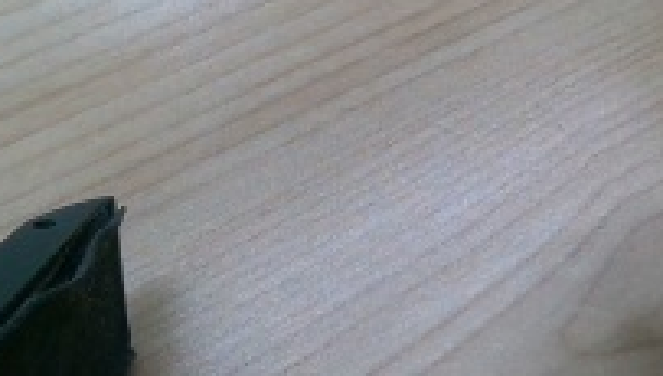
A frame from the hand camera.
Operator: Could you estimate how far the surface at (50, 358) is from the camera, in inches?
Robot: 2.8 inches
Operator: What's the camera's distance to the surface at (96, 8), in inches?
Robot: 5.3 inches
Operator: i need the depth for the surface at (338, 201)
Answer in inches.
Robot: 4.6 inches
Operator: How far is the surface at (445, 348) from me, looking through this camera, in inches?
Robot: 4.1 inches
